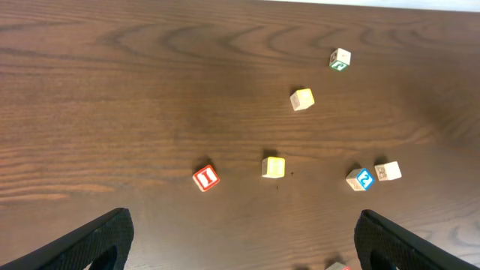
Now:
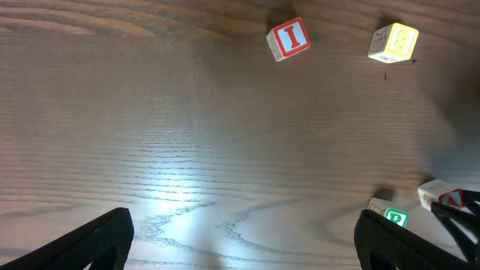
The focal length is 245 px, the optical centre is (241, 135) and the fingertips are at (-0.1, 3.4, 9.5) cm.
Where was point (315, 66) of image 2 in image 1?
[228, 189]
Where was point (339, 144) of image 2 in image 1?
[259, 240]
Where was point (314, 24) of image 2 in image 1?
[223, 163]
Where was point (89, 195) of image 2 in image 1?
out of view
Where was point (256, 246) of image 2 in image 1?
out of view
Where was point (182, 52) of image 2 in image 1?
[135, 196]
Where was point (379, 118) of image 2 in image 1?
[281, 215]
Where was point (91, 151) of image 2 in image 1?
out of view
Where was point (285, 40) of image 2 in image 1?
[203, 180]
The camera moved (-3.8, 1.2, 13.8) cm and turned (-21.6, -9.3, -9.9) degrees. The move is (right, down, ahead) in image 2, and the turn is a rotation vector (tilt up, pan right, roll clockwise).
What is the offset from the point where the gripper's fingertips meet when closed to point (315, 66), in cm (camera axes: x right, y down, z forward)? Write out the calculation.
In image 1: (228, 189)
Lens distortion: small
Without the rotation = (228, 189) rotated by (21.6, 9.3, 9.9) degrees = (267, 96)
Parallax in x = 267 - 315 = -48 px
Pixels from centre = 267 - 241 = 26 px
Depth = (focal length * move right - pixels from centre * move ahead) / parallax = (245 * (-3.8) - 26 * 13.8) / (-48) = (-931 - 358.8) / (-48) = -1289.8 / (-48) = 26.9 cm
Right of the camera = (x - centre x) * depth / focal length = (315 - 241) * 26.9 / 245 = 8.1 cm
Down from the camera = (y - centre y) * depth / focal length = (66 - 135) * 26.9 / 245 = -7.6 cm
From the fingertips = (right, down, depth) - fingertips = (8.1, -7.6, 26.9) - (-0.1, 3.4, 9.5) = (8.2, -11.0, 17.4) cm
If I closed now, would that point be between the fingertips? no
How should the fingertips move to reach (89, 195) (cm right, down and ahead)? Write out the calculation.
In image 1: out of view, so can't triangulate
Estimated depth: about 26.6 cm
Right of the camera: about -16.8 cm
Down from the camera: about 6.6 cm
From the fingertips = (right, down, depth) - fingertips = (-16.8, 6.6, 26.6) - (-0.1, 3.4, 9.5) = (-16.7, 3.2, 17.1) cm
If I closed now, would that point be between the fingertips? no
